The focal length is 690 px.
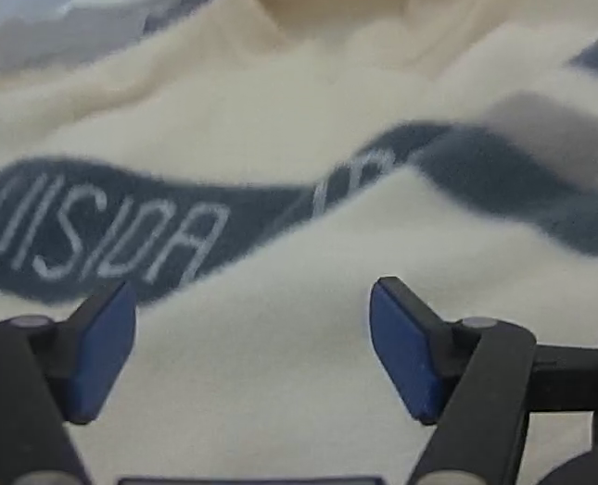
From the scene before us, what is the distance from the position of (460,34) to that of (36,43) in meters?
0.467

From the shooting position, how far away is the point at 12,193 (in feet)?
1.074

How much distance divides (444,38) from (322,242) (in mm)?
193

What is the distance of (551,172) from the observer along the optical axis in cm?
25.3

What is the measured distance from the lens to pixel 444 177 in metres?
0.264

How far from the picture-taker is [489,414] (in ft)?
0.251

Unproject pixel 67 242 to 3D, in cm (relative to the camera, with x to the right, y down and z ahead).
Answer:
(-10.6, 0.1, 30.7)

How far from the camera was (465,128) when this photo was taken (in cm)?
27.8

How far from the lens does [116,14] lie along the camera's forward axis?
0.651 meters

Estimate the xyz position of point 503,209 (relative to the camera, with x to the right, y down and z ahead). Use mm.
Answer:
(76, -11, 250)

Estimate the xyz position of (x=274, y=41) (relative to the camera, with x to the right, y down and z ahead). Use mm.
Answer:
(-15, -130, 434)

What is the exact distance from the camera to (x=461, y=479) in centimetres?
6.5

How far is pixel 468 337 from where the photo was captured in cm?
10.2

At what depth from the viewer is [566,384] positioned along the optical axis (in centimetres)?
9.3
